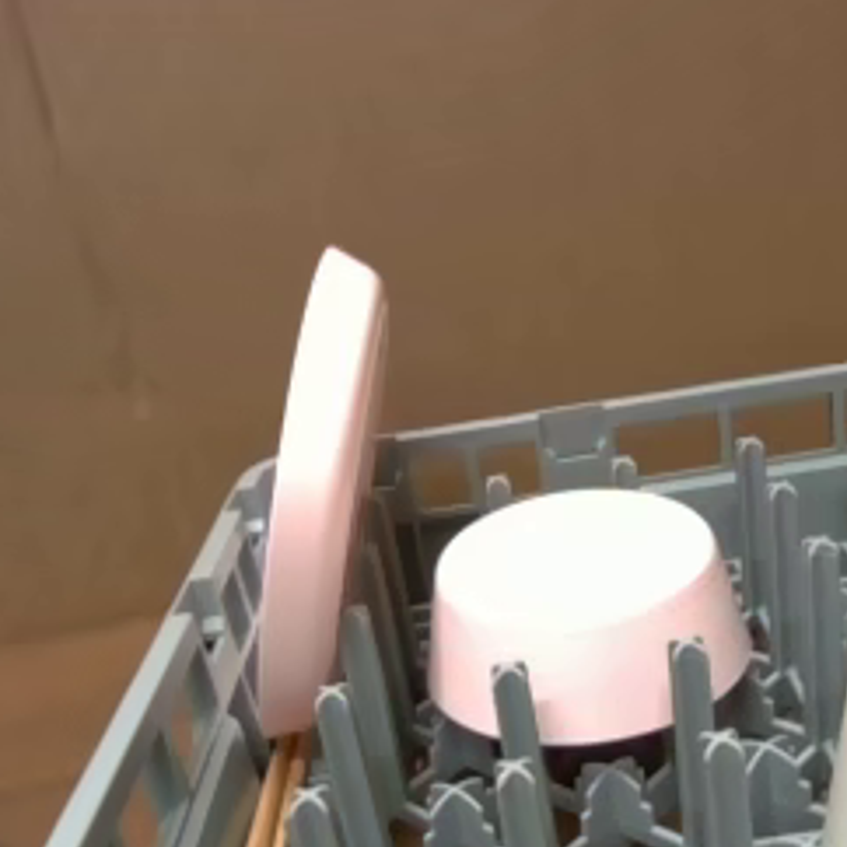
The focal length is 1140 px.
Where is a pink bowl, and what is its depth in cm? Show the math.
Pixel: (582, 579)
Edge pixels: (432, 617), (740, 617)
Span in the image = 740 - 432 = 308 px
Physical span ~ 10.5 cm
Depth = focal length * physical span / span in the image = 1140 * 10.5 / 308 = 38.9 cm
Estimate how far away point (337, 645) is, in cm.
37.7
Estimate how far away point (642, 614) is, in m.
0.36
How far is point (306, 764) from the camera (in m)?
0.41
